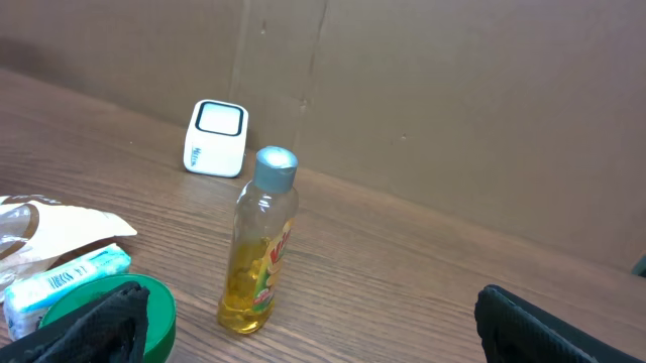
**Question:** Position of the green-lidded jar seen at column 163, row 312 w.r.t. the fingertips, camera axes x right, y down, z forward, in inches.
**Answer:** (-3.6, 1.7, 3.8)

**Question:** Report the 3D vector pointing from the gripper's fingertips to the bottle. Axes: x right, y down, z forward. Units: inches.
**Answer:** (-1.5, -0.8, 5.7)

